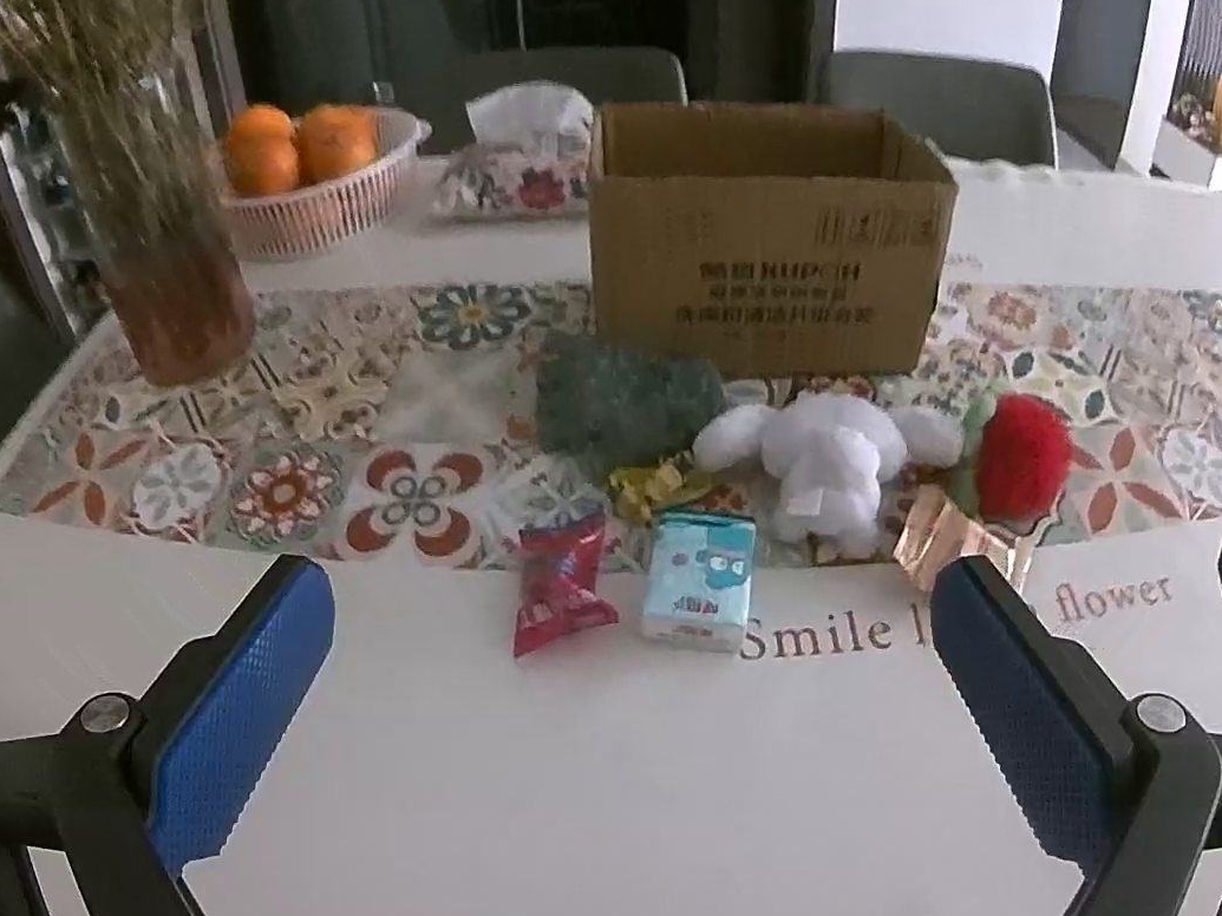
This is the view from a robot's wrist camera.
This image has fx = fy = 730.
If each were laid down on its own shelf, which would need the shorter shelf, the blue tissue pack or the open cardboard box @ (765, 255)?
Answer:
the blue tissue pack
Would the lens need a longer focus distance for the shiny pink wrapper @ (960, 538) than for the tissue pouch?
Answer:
no
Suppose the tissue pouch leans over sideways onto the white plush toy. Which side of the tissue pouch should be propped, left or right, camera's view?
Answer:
right
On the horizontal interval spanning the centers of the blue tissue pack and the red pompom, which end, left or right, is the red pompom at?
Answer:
right
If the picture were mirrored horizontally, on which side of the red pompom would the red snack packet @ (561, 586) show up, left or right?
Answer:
right
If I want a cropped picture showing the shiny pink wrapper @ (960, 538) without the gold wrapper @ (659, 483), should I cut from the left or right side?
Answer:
left
